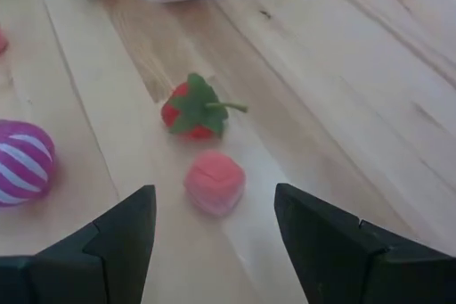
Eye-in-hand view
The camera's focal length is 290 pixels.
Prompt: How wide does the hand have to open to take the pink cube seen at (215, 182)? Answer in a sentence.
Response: The physical width of the pink cube seen at (215, 182) comes out to 2.8 cm.

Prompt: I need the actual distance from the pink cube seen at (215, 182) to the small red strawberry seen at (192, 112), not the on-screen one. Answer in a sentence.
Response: The distance from the pink cube seen at (215, 182) to the small red strawberry seen at (192, 112) is 3.9 cm.

